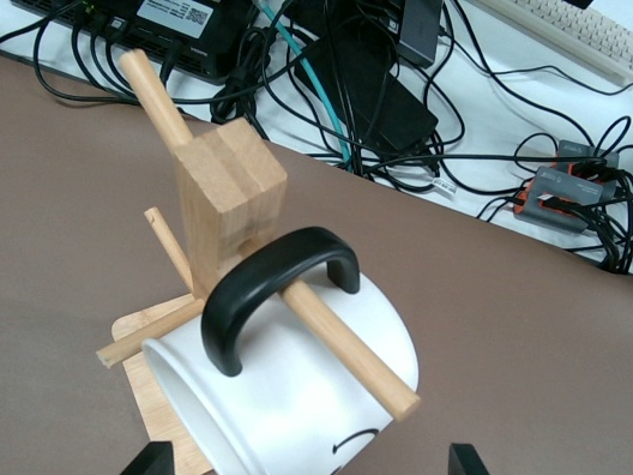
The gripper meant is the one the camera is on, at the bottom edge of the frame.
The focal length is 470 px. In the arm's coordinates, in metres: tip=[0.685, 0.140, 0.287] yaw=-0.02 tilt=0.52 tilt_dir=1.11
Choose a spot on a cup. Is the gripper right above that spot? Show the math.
Cup: at (300, 414)
Where the gripper would land: (310, 468)
Gap right in the picture ≈ -0.005 m
Gap up in the picture ≈ 0.018 m
Picture right, in the arm's axes = (cos(yaw), sin(yaw)) = (cos(-0.02), sin(-0.02)) = (1.000, -0.020)
Picture up, in the arm's axes = (-sin(yaw), cos(yaw)) = (0.020, 1.000)
Move = gap right × picture right + gap up × picture up = -0.005 × (1.000, -0.020) + 0.018 × (0.020, 1.000) = (-0.005, 0.018) m
Goal = tip + move = (0.685, 0.140) + (-0.005, 0.018) = (0.680, 0.158) m
Distance to move = √((-0.005)² + 0.018²) = 0.019 m
Lined up (within 0.02 m)? 0.019 < 0.02, so yes
